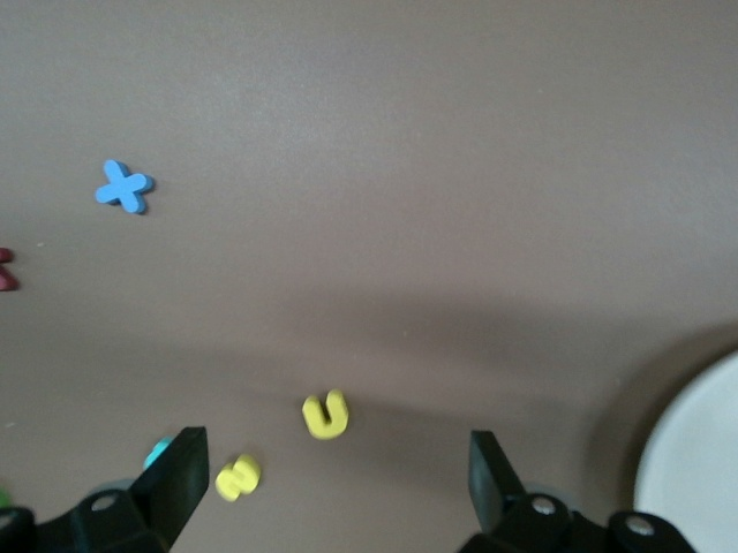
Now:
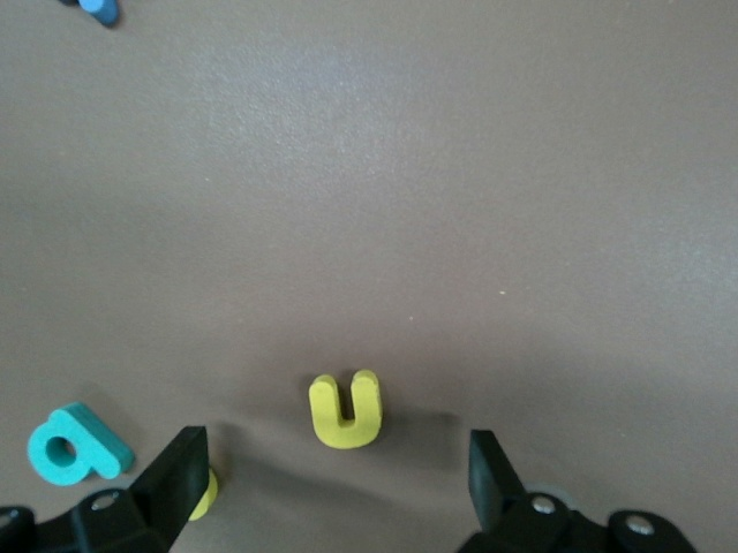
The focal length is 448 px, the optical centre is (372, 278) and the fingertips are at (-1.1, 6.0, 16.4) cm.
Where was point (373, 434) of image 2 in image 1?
[344, 426]
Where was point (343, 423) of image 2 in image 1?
[326, 422]
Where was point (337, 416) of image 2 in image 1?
[322, 419]
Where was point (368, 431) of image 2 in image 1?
[341, 425]
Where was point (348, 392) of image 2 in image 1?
[325, 405]
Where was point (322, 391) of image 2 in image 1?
[310, 407]
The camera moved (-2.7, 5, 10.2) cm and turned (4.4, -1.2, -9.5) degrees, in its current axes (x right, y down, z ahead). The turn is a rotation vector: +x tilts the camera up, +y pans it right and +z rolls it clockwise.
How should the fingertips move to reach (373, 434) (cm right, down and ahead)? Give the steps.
In image 1: (344, 426)
Lens distortion: small
Without the rotation = (344, 426) rotated by (-4.4, 1.2, 9.5) degrees = (325, 459)
Disparity in x = 325 - 373 = -48 px
Pixels from centre = 325 - 372 = -47 px
Depth = (focal length · move right - pixels from centre · move ahead) / disparity = (448 · (-2.7) - (-47) · 10.2) / (-48) = (-1209.6 - (-479.4)) / (-48) = -730.2 / (-48) = 15.2 cm
Right of the camera = (x - centre x) · depth / focal length = (373 - 372) · 15.2 / 448 = 0.0 cm
Down from the camera = (y - centre y) · depth / focal length = (434 - 278) · 15.2 / 448 = 5.3 cm
Offset = (right, down, depth) - fingertips = (0.0, 5.3, 15.2) - (-1.1, 6.0, 16.4) = (1.1, -0.7, -1.2) cm
Between the fingers? yes
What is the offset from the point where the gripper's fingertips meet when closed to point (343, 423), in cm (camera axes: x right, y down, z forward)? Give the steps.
In image 1: (326, 422)
Lens distortion: small
Without the rotation = (326, 422) rotated by (-4.4, 1.2, 9.5) degrees = (308, 451)
Disparity in x = 308 - 343 = -35 px
Pixels from centre = 308 - 372 = -64 px
Depth = (focal length · move right - pixels from centre · move ahead) / disparity = (448 · (-2.7) - (-64) · 10.2) / (-35) = (-1209.6 - (-652.8)) / (-35) = -556.8 / (-35) = 15.9 cm
Right of the camera = (x - centre x) · depth / focal length = (343 - 372) · 15.9 / 448 = -1.0 cm
Down from the camera = (y - centre y) · depth / focal length = (423 - 278) · 15.9 / 448 = 5.1 cm
Offset = (right, down, depth) - fingertips = (-1.0, 5.1, 15.9) - (-1.1, 6.0, 16.4) = (0.1, -0.9, -0.5) cm
Between the fingers? yes
